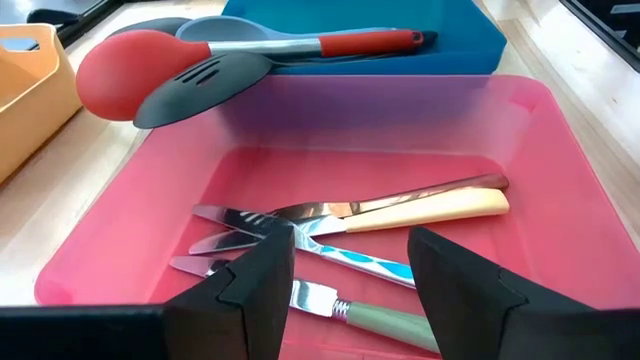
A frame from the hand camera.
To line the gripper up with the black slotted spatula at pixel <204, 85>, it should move 88 mm to the left and 43 mm up.
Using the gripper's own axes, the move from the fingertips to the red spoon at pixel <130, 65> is 156 mm to the left, 56 mm up and 161 mm forward.
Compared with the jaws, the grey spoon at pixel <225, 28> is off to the left.
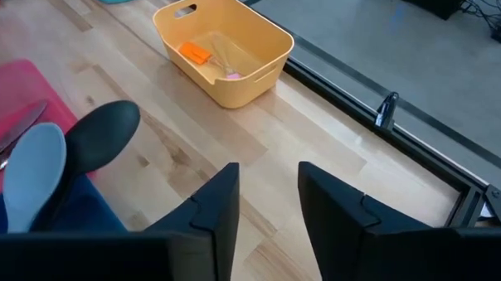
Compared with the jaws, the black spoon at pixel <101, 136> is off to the left.
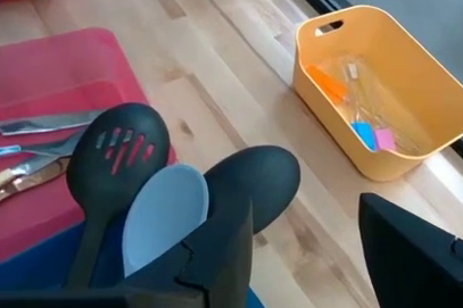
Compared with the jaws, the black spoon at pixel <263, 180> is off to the left.
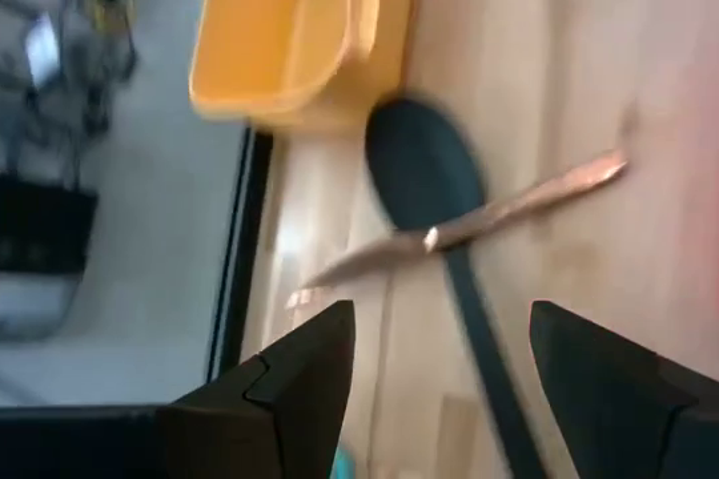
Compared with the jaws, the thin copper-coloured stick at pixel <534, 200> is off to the right.
